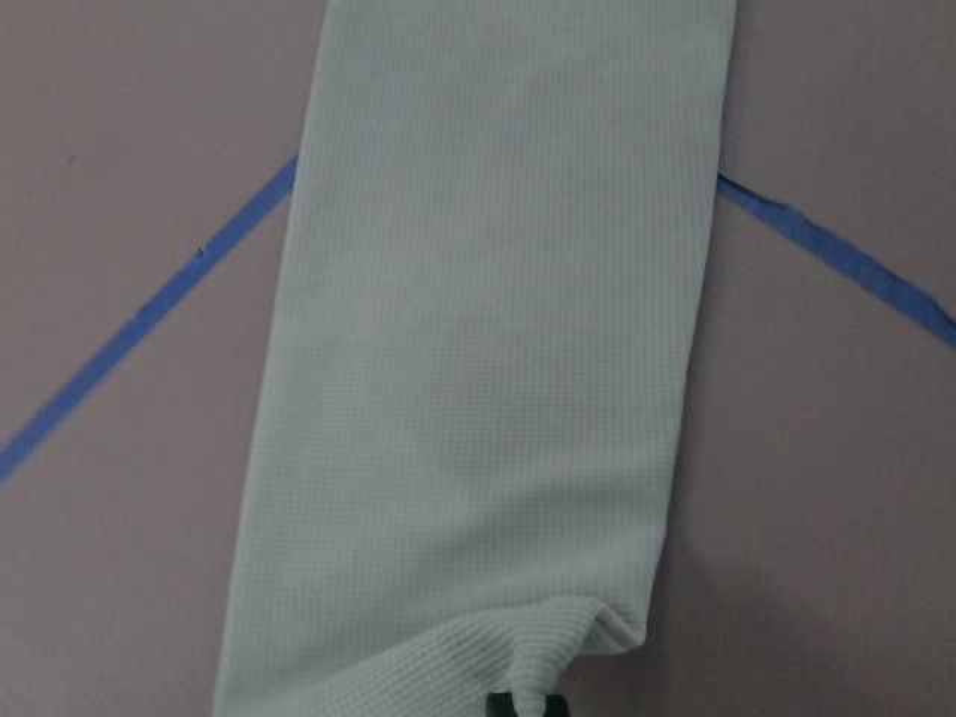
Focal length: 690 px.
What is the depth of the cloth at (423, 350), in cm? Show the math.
True size ≈ 13.7 cm
Opposite edges: (272, 328), (682, 389)
Apparent size = sqrt((682 - 272)^2 + (389 - 328)^2) = 415 px
Depth = focal length * true size / apparent size = 690 * 13.7 / 415 = 22.8 cm
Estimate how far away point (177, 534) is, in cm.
22.3
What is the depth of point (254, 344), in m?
0.239
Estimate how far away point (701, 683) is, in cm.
18.5
